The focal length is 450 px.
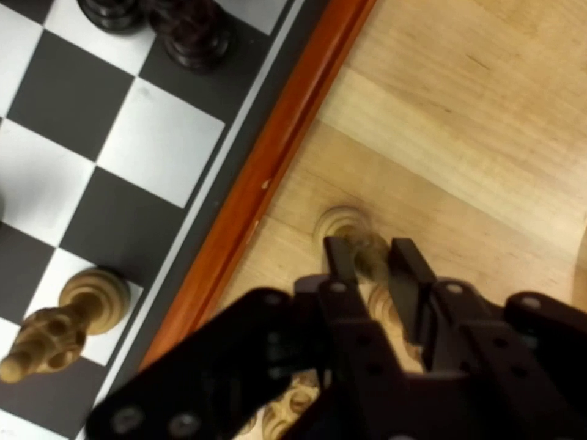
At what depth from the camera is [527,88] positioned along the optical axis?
8.23 inches

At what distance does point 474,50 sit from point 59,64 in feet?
0.584

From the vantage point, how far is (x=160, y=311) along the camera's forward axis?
0.194 metres

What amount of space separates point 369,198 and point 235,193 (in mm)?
65

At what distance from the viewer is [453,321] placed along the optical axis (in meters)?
0.110

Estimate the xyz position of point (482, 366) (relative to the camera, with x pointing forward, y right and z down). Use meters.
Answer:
(0.090, 0.038, 0.029)

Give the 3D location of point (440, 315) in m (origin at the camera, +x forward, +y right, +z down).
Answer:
(0.118, 0.039, 0.025)

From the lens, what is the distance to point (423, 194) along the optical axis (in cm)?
21.4

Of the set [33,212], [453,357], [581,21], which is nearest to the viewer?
[453,357]

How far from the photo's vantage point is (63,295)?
0.179m

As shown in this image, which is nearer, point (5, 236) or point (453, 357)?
point (453, 357)

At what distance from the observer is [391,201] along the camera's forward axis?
0.699 ft

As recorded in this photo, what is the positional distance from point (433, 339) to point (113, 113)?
146mm

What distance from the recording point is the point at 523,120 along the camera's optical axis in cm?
21.1

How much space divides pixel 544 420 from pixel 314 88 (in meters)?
0.148

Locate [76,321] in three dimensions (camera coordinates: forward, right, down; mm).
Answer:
(150, -73, 34)

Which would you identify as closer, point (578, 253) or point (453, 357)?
point (453, 357)

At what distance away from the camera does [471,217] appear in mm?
217

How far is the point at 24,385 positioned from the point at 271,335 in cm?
14.9

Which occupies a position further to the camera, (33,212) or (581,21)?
(581,21)

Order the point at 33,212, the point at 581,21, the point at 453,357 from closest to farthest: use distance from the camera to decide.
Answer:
the point at 453,357 < the point at 33,212 < the point at 581,21

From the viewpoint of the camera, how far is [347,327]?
0.331 ft

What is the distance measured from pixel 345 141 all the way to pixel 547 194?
0.336ft
